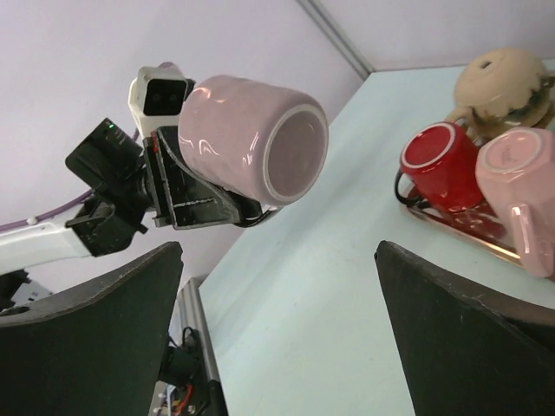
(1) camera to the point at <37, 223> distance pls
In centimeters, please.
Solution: 43.2 cm
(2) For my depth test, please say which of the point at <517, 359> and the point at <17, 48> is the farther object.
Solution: The point at <17, 48>
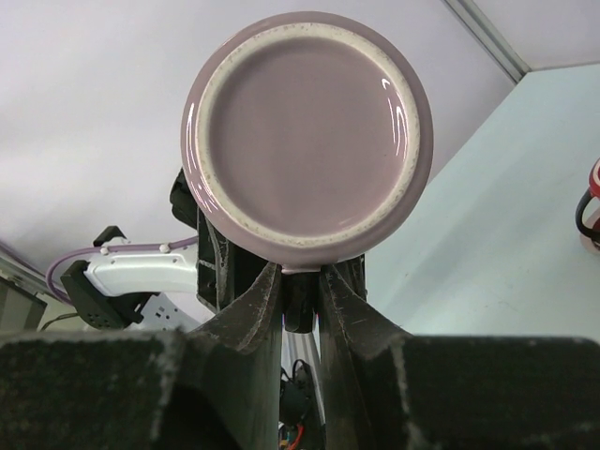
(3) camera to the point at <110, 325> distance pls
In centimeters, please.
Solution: 50.2 cm
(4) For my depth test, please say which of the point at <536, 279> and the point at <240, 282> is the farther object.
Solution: The point at <536, 279>
